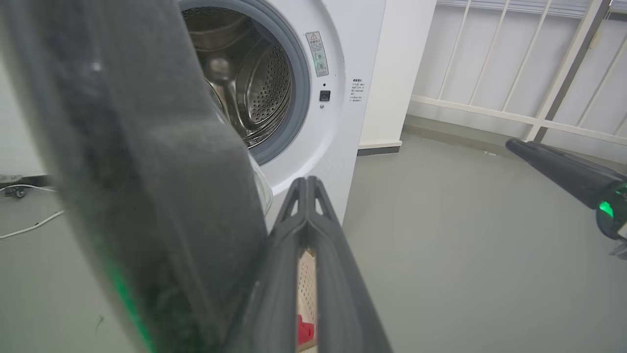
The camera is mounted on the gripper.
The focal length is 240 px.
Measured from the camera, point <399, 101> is 126.5 cm away.
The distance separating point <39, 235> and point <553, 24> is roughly 251.6 cm.
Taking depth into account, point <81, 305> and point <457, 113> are 221.6 cm apart.
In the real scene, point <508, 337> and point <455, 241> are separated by 31.5 cm, point to point.
